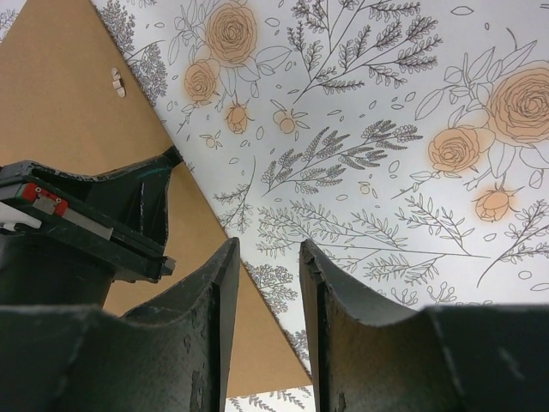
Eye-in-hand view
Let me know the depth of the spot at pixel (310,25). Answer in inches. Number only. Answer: 8.0
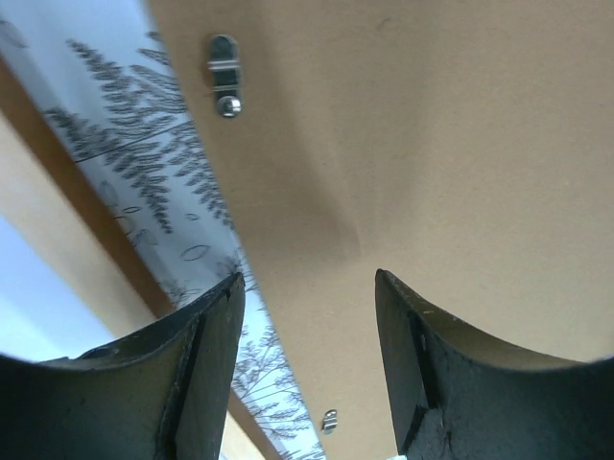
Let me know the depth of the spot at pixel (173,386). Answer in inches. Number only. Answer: 2.9
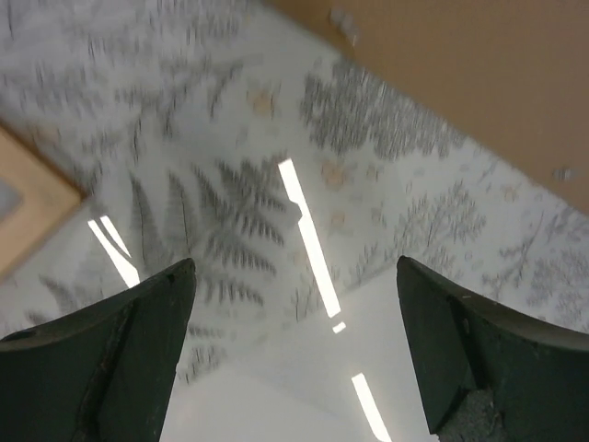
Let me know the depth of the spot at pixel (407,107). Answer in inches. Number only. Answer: 8.9
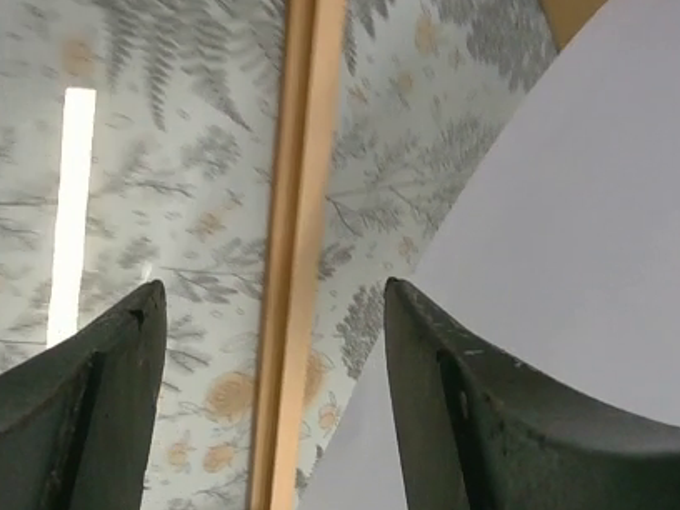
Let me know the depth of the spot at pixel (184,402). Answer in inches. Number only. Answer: 13.2
